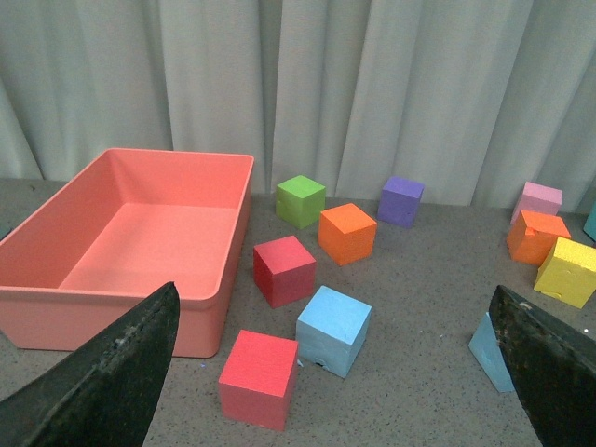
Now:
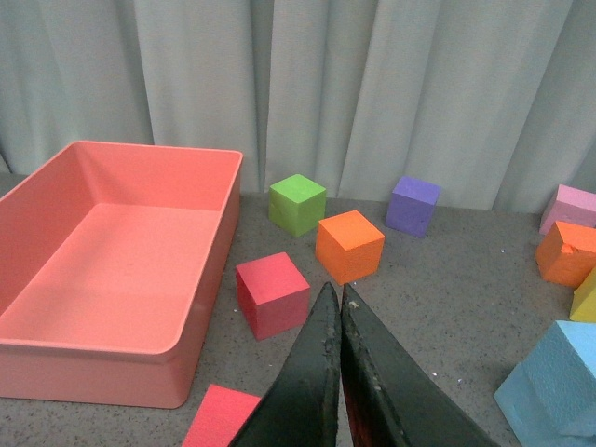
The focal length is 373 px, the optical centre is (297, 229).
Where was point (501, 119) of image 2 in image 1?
[473, 125]
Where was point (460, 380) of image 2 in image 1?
[442, 335]
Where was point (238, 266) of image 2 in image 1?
[256, 246]
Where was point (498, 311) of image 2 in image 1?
[474, 284]
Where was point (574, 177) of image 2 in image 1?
[538, 175]
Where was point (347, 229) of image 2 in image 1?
[345, 217]
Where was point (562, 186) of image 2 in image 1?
[528, 183]
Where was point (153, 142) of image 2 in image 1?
[173, 149]
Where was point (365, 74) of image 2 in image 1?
[357, 89]
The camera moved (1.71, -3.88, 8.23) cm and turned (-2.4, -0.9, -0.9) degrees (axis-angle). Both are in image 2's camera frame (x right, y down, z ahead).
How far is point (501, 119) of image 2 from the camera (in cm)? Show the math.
Match in image 1: (473, 125)
Lens distortion: small
With the camera's turn undone = (473, 125) rotated by (2.4, 0.9, 0.9) degrees = (484, 110)
Shift in x = 484 - 501 = -17 px
Pixels from centre = 484 - 297 = 187 px
Depth = (focal length × move right - pixels from centre × move ahead) / shift = (373 × 1.71 - 187 × 8.23) / (-17) = (637.83 - 1539.01) / (-17) = -901.18 / (-17) = 53.0 cm
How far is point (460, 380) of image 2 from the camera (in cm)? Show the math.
Match in image 1: (442, 335)
Lens distortion: small
With the camera's turn undone = (442, 335) rotated by (2.4, 0.9, 0.9) degrees = (446, 321)
Shift in y = 321 - 380 = -59 px
Pixels from centre = 321 - 229 = 92 px
Depth = (focal length × move down - pixels from centre × move ahead) / shift = (373 × (-3.88) - 92 × 8.23) / (-59) = (-1447.24 - 757.16) / (-59) = -2204.4 / (-59) = 37.4 cm
